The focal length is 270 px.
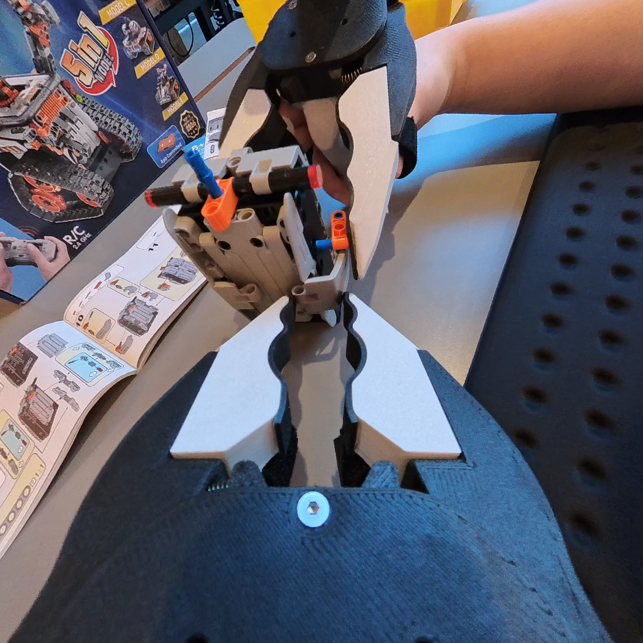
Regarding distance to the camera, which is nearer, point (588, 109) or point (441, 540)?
point (441, 540)

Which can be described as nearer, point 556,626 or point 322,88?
point 556,626

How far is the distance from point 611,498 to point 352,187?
169mm

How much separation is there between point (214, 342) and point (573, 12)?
32.1 centimetres

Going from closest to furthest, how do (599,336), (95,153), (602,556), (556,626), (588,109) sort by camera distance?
(556,626), (602,556), (599,336), (588,109), (95,153)

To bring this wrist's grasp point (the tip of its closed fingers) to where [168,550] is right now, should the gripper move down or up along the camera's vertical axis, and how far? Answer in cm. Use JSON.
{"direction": "down", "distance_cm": 5.3}

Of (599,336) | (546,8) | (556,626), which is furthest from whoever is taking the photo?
(546,8)

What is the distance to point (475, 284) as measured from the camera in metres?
0.18

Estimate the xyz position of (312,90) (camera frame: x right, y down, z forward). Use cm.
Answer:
(-0.5, -13.4, 15.6)

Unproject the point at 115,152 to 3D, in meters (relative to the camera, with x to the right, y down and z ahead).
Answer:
(-0.235, -0.192, 0.307)

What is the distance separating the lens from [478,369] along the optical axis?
14.8 centimetres

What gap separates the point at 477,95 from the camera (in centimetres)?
20.0

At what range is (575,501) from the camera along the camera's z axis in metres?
0.11

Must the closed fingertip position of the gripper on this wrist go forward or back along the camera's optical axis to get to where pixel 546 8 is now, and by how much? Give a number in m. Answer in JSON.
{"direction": "forward", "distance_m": 0.019}

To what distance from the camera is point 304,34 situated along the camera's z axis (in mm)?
147

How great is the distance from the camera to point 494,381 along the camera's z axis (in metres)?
0.14

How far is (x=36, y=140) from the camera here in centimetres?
25.4

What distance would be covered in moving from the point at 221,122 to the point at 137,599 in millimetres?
486

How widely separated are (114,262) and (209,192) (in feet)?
0.86

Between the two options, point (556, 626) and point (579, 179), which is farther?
point (579, 179)

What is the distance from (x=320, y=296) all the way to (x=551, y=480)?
127 mm

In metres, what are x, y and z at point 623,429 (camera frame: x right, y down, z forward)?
(0.129, 0.046, 0.115)

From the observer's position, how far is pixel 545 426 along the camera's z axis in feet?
0.40

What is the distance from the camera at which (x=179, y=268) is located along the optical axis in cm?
25.7

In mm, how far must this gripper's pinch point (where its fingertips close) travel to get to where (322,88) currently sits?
118

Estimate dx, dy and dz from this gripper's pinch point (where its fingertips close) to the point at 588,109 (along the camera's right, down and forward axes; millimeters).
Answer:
(202, -146, 51)

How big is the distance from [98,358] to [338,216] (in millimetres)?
223
